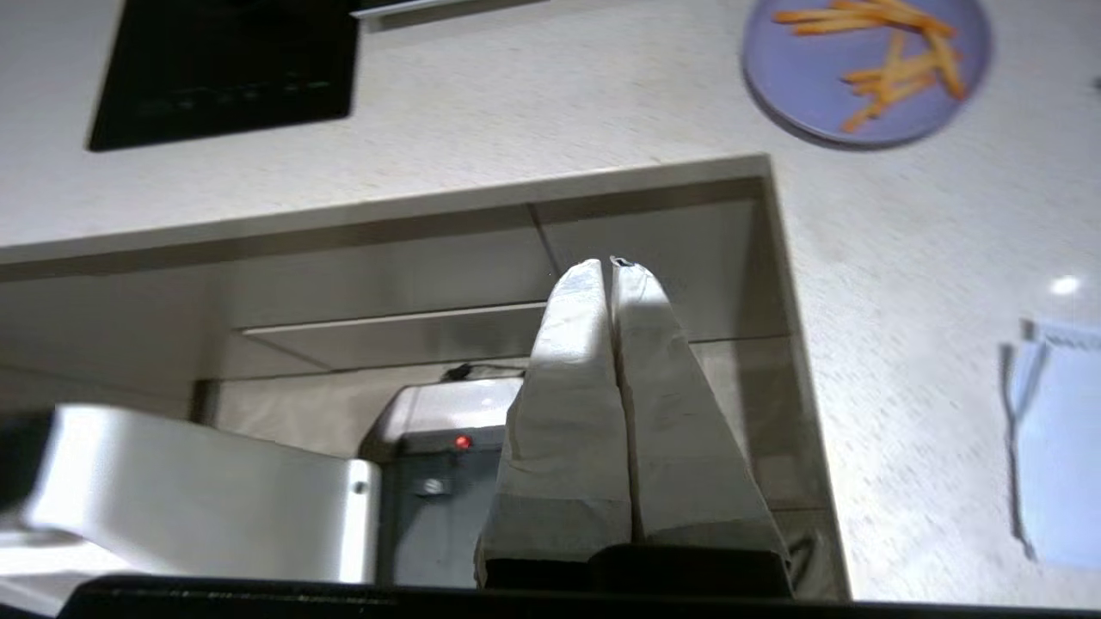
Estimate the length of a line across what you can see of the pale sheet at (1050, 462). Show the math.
Real span ~ 16.3 cm
Edge pixels: (1050, 321), (1050, 562)
Span in the image = 562 - 321 = 241 px
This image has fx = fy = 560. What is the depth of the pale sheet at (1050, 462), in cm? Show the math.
Depth = focal length * real span / span in the image = 560 * 16.3 / 241 = 37.9 cm
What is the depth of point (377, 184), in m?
0.541
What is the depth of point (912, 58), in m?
0.474
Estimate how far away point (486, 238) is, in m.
0.634
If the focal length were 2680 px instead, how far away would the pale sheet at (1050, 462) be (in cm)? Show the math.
Depth = focal length * real span / span in the image = 2680 * 16.3 / 241 = 181.3 cm
